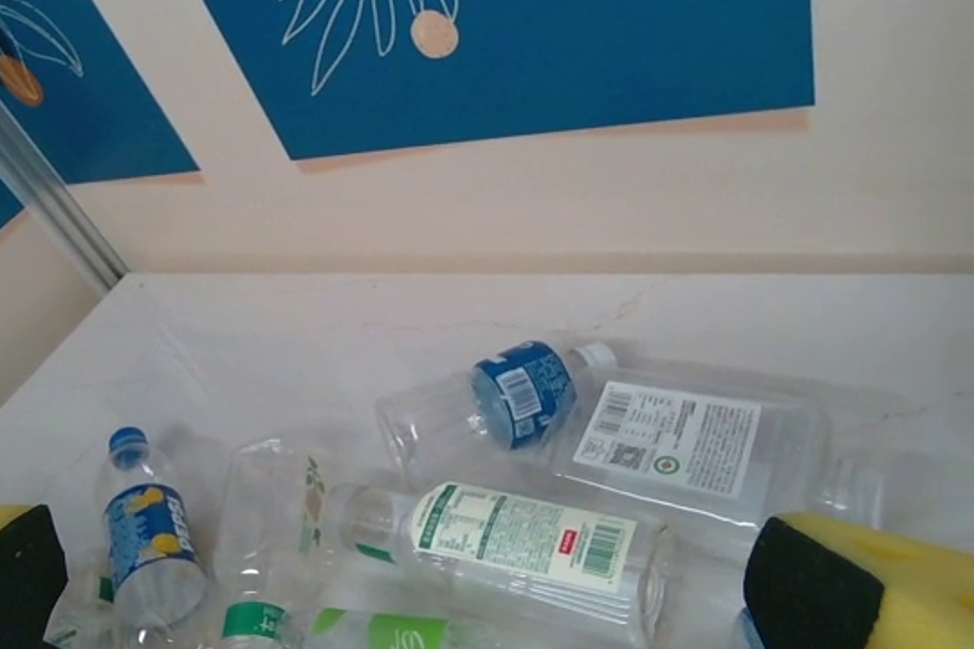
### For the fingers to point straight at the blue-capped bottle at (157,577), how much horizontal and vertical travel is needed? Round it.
left: 15 cm / down: 28 cm

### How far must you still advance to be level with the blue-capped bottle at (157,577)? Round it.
approximately 24 cm

